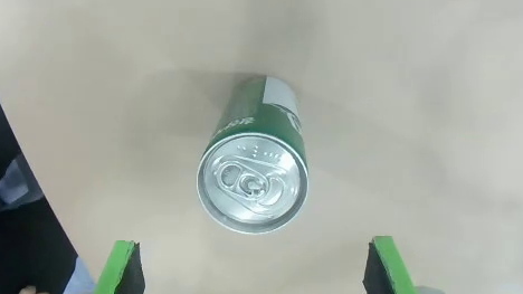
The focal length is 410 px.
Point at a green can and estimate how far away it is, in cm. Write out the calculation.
Location: (252, 183)
Edge pixels: (203, 154), (305, 154)
Size in the image = 305 - 203 = 102 px
Actual size ≈ 4.5 cm
Depth = focal length · actual size / size in the image = 410 · 4.5 / 102 = 18.1 cm
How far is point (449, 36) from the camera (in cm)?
26.6
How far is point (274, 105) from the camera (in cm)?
22.1
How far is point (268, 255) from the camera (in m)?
0.348
